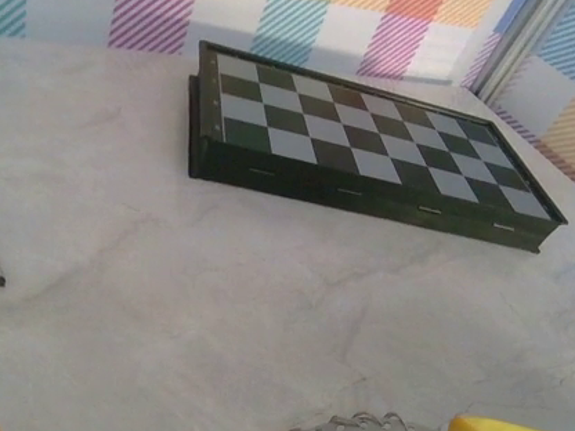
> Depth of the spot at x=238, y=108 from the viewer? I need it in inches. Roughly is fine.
19
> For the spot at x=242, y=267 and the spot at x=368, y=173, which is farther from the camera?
spot at x=368, y=173
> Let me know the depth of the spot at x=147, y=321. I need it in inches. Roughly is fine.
13
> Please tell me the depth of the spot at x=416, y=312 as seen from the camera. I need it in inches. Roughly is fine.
17
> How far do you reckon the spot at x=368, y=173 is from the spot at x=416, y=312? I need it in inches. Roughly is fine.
5
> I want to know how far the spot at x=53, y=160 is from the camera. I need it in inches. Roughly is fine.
16
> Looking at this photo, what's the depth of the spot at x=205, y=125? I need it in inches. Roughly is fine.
17
